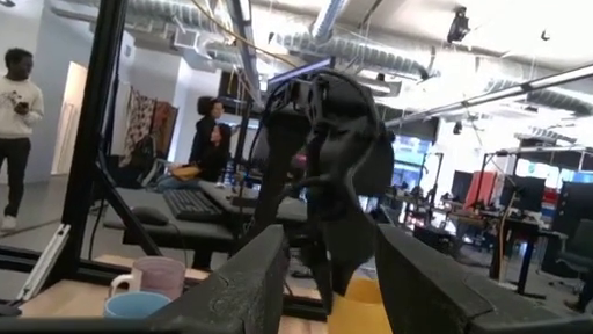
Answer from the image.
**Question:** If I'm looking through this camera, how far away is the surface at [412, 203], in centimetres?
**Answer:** 491.3

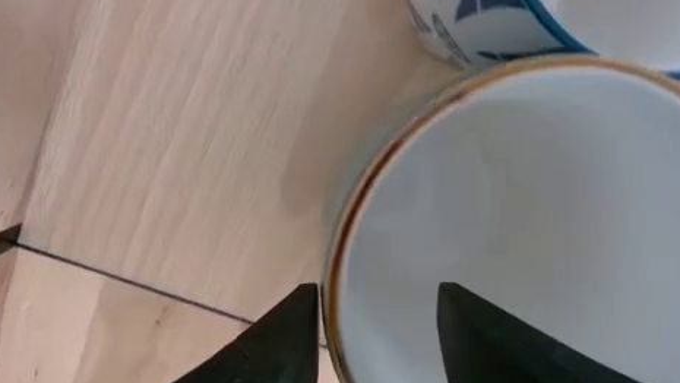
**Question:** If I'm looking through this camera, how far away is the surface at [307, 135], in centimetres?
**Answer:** 21.1

